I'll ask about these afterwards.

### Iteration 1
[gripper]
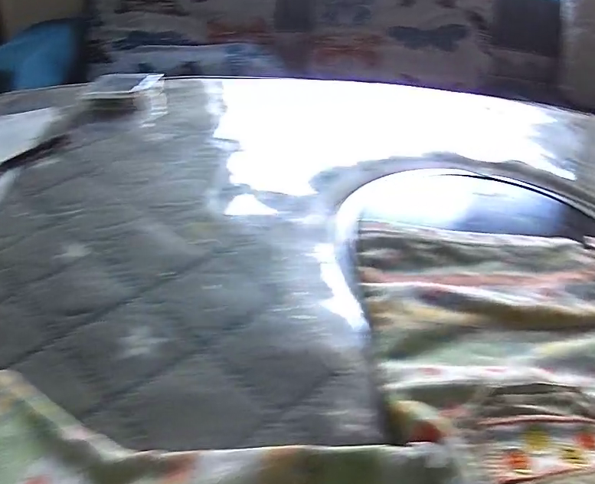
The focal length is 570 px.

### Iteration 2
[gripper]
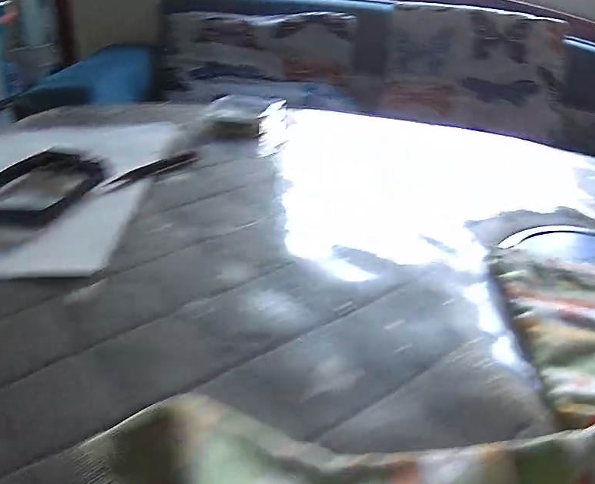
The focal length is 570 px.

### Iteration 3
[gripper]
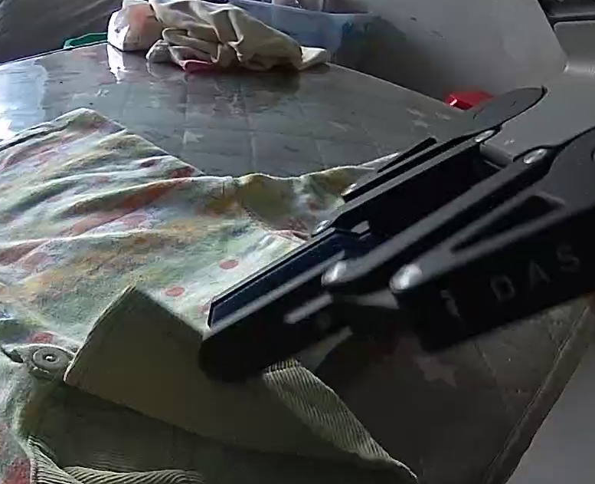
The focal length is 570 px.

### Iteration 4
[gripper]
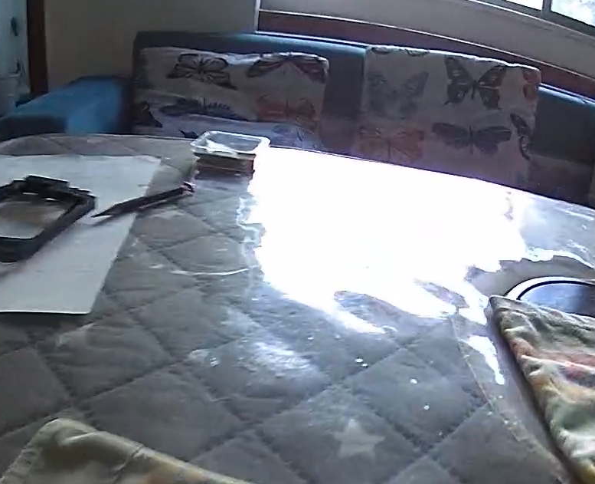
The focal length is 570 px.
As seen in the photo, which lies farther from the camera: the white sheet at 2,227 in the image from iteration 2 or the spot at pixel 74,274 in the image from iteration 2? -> the white sheet at 2,227 in the image from iteration 2
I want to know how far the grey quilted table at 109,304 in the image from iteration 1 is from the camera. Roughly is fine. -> 0.29 metres
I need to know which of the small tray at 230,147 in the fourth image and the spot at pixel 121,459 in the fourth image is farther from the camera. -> the small tray at 230,147 in the fourth image
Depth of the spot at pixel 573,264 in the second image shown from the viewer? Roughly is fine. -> 0.39 metres
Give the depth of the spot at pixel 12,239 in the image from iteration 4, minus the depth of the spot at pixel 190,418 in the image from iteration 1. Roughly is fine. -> 0.11 metres
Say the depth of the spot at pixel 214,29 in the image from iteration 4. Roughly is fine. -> 1.97 metres
